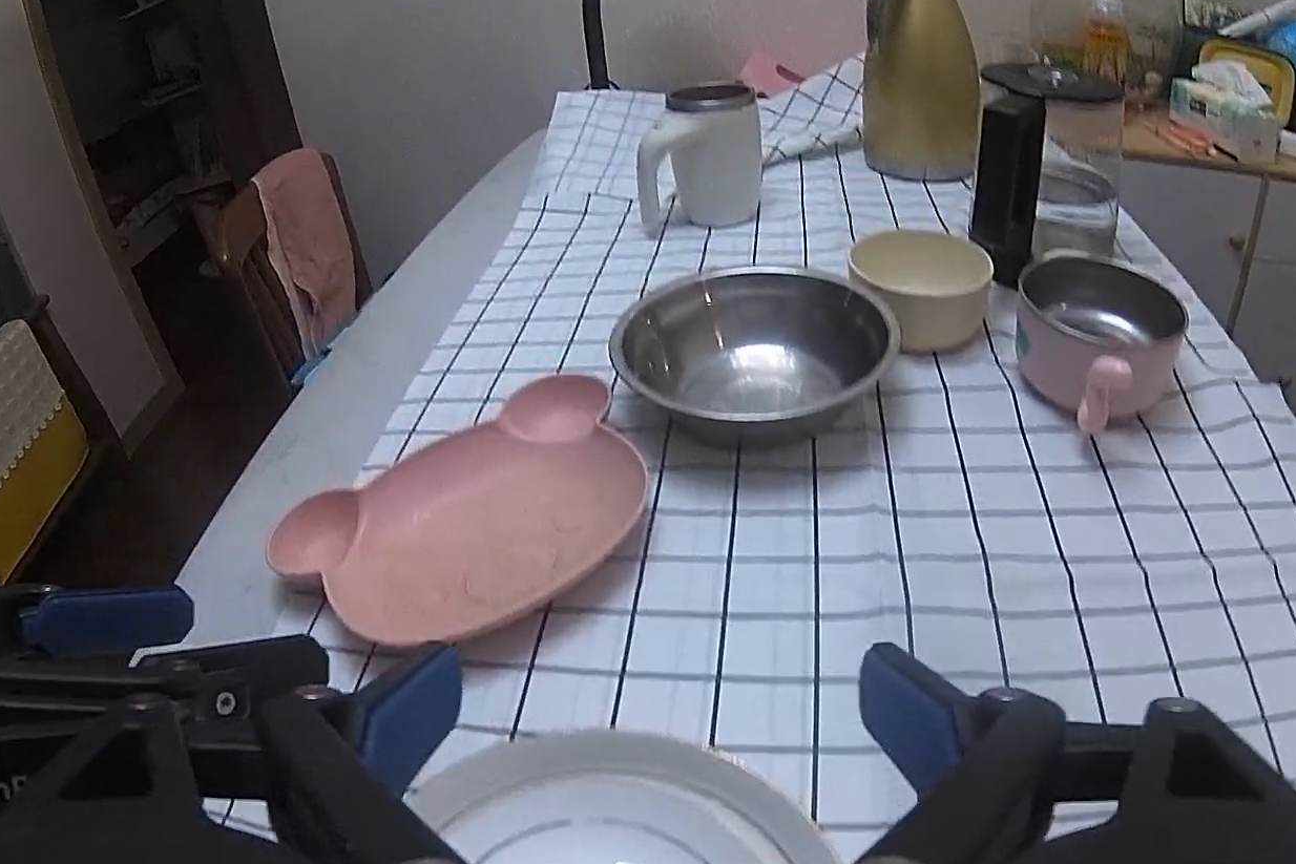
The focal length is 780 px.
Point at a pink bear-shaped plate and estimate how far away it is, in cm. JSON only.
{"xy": [496, 517], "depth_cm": 46.5}
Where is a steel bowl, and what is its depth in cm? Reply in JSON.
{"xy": [752, 356], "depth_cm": 56.5}
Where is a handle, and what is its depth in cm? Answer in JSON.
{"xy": [1108, 375], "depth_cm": 40.3}
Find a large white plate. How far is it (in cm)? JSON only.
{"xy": [565, 801], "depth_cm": 30.4}
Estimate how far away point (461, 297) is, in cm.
70.7
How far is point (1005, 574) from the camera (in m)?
0.391
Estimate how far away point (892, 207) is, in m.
0.765
